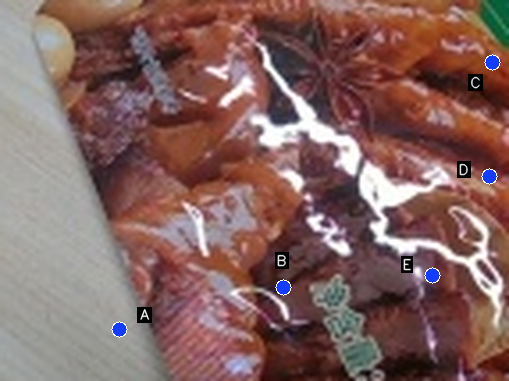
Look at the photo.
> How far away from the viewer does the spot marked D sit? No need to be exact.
approximately 17 cm
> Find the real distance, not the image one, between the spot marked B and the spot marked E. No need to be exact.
approximately 3 cm
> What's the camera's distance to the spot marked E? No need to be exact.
approximately 16 cm
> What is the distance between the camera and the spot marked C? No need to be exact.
approximately 18 cm
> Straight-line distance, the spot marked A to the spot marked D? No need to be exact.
approximately 8 cm
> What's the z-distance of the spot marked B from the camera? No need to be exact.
approximately 16 cm
